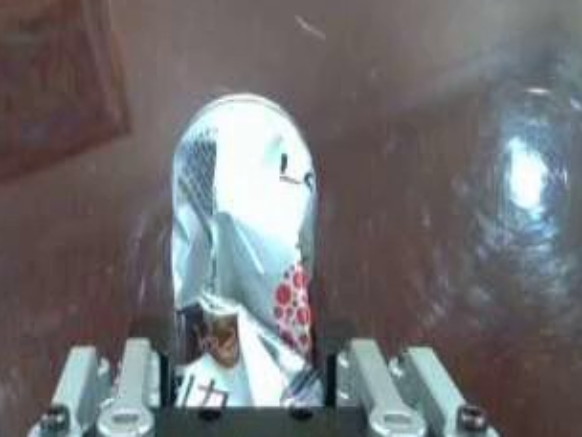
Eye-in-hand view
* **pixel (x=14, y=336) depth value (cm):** 26.1
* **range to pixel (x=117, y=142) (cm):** 32.4
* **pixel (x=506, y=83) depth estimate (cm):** 33.6
